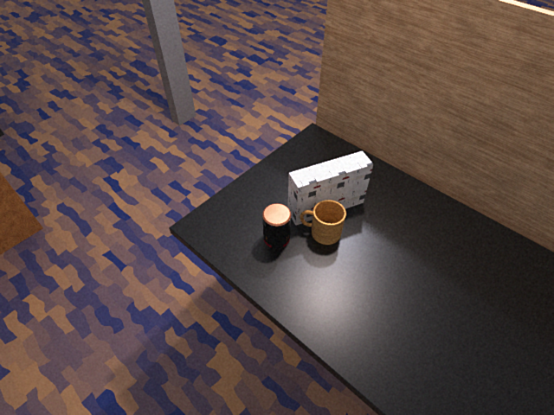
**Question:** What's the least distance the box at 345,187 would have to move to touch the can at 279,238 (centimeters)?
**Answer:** 3.4 centimetres

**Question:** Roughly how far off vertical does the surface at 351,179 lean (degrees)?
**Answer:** 0 deg

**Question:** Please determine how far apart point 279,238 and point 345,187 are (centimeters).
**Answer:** 23.6 centimetres

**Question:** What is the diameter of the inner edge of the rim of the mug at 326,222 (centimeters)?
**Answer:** 7.8 centimetres

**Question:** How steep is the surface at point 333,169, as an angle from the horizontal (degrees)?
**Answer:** 0 deg

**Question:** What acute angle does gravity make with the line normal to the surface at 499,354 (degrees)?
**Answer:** 0 deg

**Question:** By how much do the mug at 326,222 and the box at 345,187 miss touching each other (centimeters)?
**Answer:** 0.8 centimetres

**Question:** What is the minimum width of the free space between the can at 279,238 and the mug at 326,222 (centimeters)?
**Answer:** 3.6 centimetres

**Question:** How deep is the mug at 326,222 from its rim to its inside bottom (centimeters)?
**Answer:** 8.8 centimetres

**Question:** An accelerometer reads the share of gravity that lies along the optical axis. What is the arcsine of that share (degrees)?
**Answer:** 50 deg

